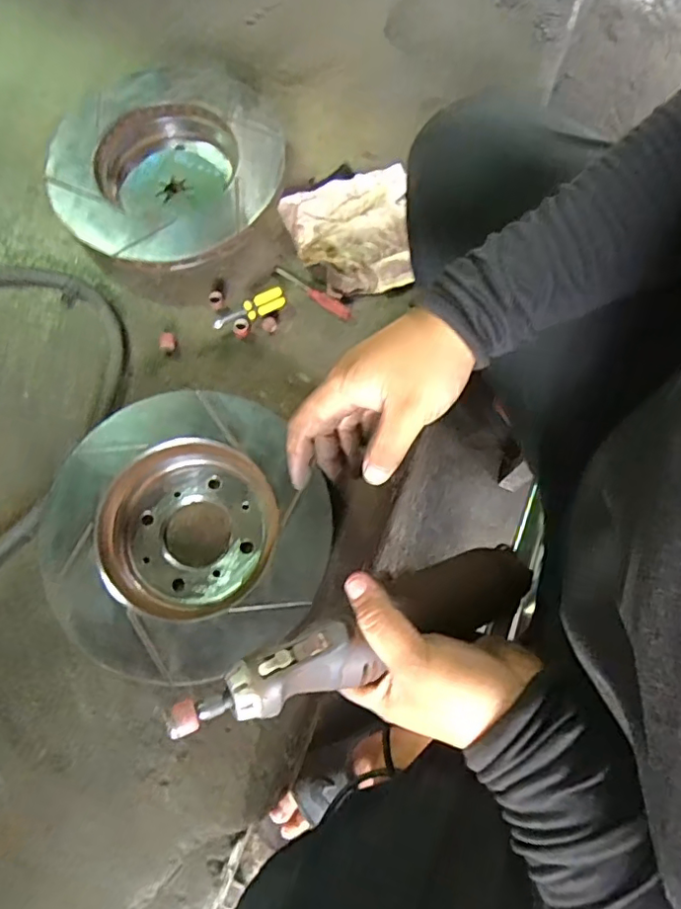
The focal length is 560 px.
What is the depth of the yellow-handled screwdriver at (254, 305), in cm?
58.7
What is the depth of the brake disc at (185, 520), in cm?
50.7
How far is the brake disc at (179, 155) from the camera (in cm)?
62.0
